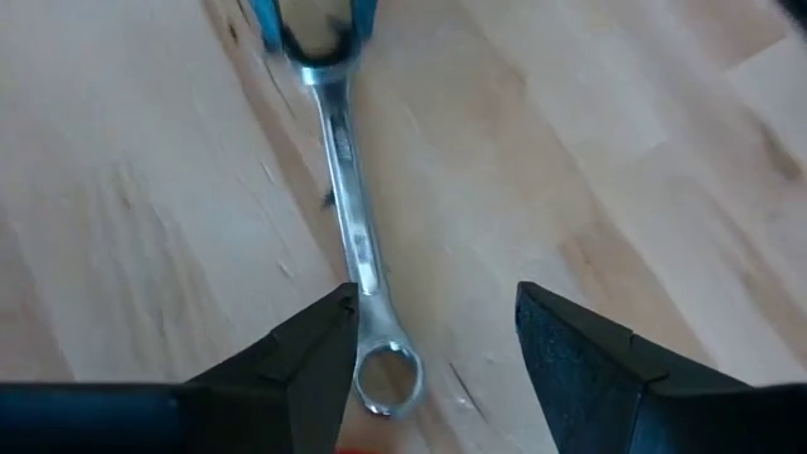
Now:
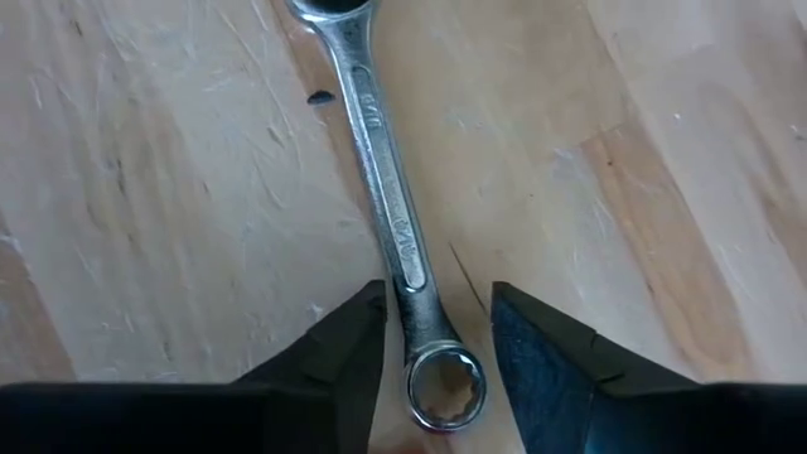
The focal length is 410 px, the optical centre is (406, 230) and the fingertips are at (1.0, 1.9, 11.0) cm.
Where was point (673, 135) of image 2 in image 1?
[644, 229]
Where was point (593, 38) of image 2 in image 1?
[558, 151]
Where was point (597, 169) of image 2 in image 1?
[575, 270]
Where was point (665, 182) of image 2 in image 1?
[642, 275]
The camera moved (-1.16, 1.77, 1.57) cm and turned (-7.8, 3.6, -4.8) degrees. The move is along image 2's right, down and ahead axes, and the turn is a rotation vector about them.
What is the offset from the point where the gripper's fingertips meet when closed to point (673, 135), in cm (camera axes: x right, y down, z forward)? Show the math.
In image 1: (644, 229)
Lens distortion: small
Corrected for the turn = (644, 229) rotated by (7.8, -3.6, 4.8) degrees = (614, 192)
Shift in x = 614 - 673 = -59 px
Pixels from centre = 614 - 406 = 208 px
Depth = (focal length · move right - pixels from centre · move ahead) / shift = (410 · (-1.16) - 208 · 1.57) / (-59) = (-475.6 - 326.56) / (-59) = -802.16 / (-59) = 13.6 cm
Right of the camera ≈ 9.0 cm
Down from the camera ≈ -3.2 cm
From the fingertips = (right, down, depth) - fingertips = (9.0, -3.2, 13.6) - (1.0, 1.9, 11.0) = (8.0, -5.1, 2.6) cm
Between the fingers? no
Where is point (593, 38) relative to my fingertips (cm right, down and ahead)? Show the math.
In image 1: (558, 151)
Lens distortion: small
Corrected for the turn = (558, 151) rotated by (7.8, -3.6, 4.8) degrees = (542, 106)
Shift in y = 106 - 38 = 68 px
Pixels from centre = 106 - 230 = -124 px
Depth = (focal length · move down - pixels from centre · move ahead) / shift = (410 · 1.77 - (-124) · 1.57) / 68 = (725.7 - (-194.68)) / 68 = 920.38 / 68 = 13.5 cm
Right of the camera = (x - centre x) · depth / focal length = (593 - 406) · 13.5 / 410 = 6.2 cm
Down from the camera = (y - centre y) · depth / focal length = (38 - 230) · 13.5 / 410 = -6.3 cm
From the fingertips = (right, down, depth) - fingertips = (6.2, -6.3, 13.5) - (1.0, 1.9, 11.0) = (5.2, -8.2, 2.5) cm
Between the fingers? no
